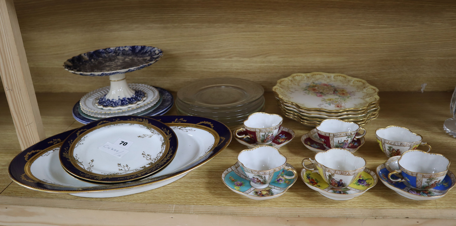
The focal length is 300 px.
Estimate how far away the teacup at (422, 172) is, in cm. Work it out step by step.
Edges: (397, 161), (445, 176)
Physical size ≈ 10.6 cm
Size in pixels = sqrt((445 - 397)^2 + (176 - 161)^2) = 50 px
Distance = focal length * physical size / size in pixels = 300 * 10.6 / 50 = 63.6 cm
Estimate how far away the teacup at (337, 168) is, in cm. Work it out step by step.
Edges: (305, 158), (346, 187)
Physical size ≈ 10.8 cm
Size in pixels = sqrt((346 - 305)^2 + (187 - 158)^2) = 50 px
Distance = focal length * physical size / size in pixels = 300 * 10.8 / 50 = 64.8 cm
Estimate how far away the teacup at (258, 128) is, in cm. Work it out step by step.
Edges: (235, 132), (278, 132)
Physical size ≈ 11.3 cm
Size in pixels = 278 - 235 = 43 px
Distance = focal length * physical size / size in pixels = 300 * 11.3 / 43 = 78.8 cm
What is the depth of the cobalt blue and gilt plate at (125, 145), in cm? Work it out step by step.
Edges: (59, 155), (177, 143)
Physical size ≈ 28.4 cm
Size in pixels = sqrt((177 - 59)^2 + (155 - 143)^2) = 119 px
Distance = focal length * physical size / size in pixels = 300 * 28.4 / 119 = 71.6 cm
